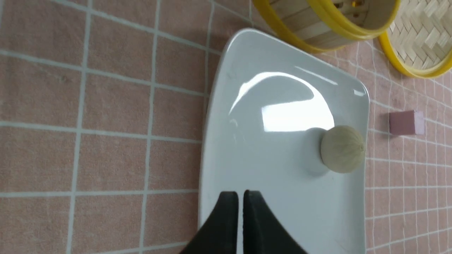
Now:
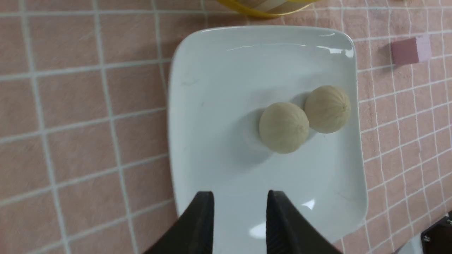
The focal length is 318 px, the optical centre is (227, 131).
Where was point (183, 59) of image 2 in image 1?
[235, 52]
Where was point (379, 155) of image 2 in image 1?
[372, 217]
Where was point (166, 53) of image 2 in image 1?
[214, 45]
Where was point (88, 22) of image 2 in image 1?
out of view
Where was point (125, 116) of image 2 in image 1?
[166, 88]
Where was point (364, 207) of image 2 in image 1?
out of view
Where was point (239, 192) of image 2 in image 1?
hidden
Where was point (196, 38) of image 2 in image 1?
[250, 38]
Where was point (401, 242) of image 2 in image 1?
out of view
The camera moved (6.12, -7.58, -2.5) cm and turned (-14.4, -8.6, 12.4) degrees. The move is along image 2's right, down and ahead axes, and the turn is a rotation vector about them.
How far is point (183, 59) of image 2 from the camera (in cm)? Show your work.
Match in image 1: (235, 52)
Lens distortion: small
Without the rotation = (235, 52) rotated by (14.4, 8.6, -12.4) degrees = (258, -47)
Parallax in y = -47 - 59 = -106 px
Pixels from centre = -47 - 131 = -178 px
Depth = (focal length * move down - pixels from centre * move ahead) / parallax = (318 * (-7.58) - (-178) * (-2.5)) / (-106) = (-2410.44 - 445) / (-106) = -2855.44 / (-106) = 26.9 cm
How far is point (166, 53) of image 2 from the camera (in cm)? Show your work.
Match in image 1: (214, 45)
Lens distortion: small
Without the rotation = (214, 45) rotated by (14.4, 8.6, -12.4) degrees = (233, -49)
Parallax in y = -49 - 53 = -102 px
Pixels from centre = -49 - 131 = -180 px
Depth = (focal length * move down - pixels from centre * move ahead) / parallax = (318 * (-7.58) - (-180) * (-2.5)) / (-102) = (-2410.44 - 450) / (-102) = -2860.44 / (-102) = 28.0 cm
